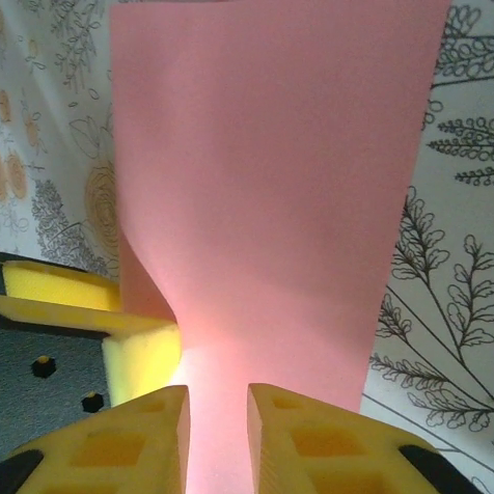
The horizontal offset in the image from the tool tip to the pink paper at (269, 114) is 13 mm right.
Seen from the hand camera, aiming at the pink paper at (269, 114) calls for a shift up.
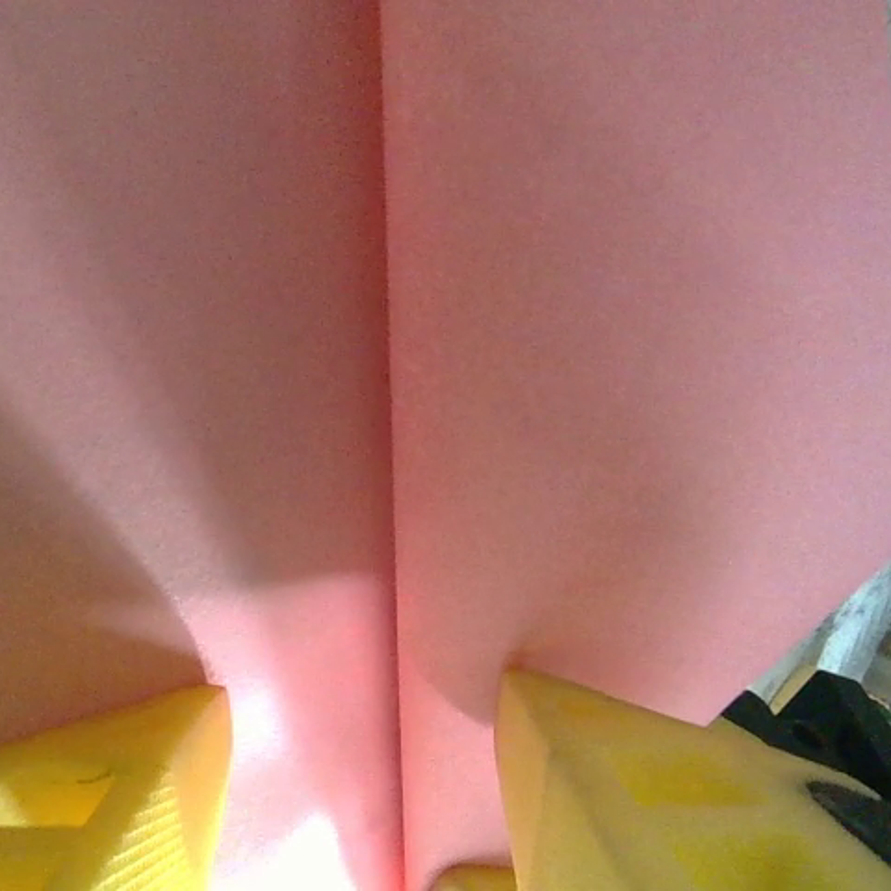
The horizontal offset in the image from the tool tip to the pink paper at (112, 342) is 23 mm left.
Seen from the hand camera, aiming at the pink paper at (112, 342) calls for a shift up.
